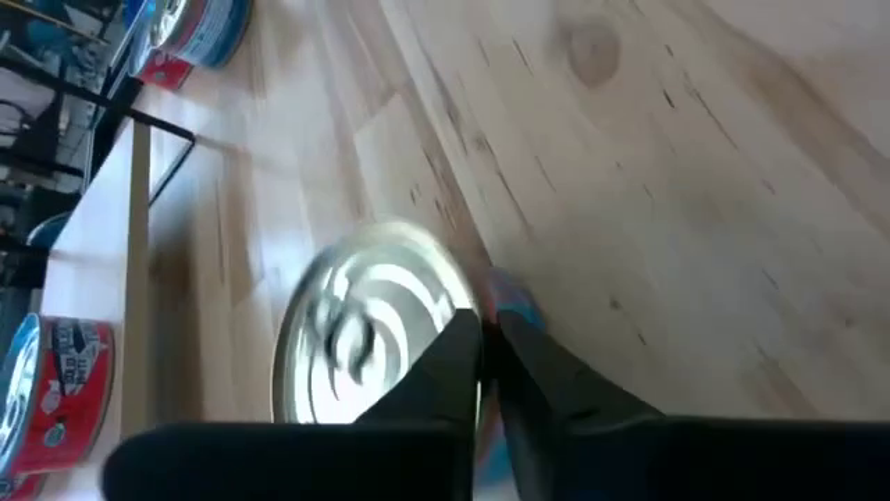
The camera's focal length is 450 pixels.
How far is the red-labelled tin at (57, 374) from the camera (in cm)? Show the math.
Real size ≈ 7.9 cm
Endpoints: (53, 470), (60, 319)
Apparent size = √((60 − 53)² + (470 − 319)²) = 151 px
Depth = focal length × real size ÷ apparent size = 450 × 7.9 ÷ 151 = 23.5 cm
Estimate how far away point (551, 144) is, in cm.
14.0
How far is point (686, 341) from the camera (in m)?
0.11
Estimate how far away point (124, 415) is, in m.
0.23
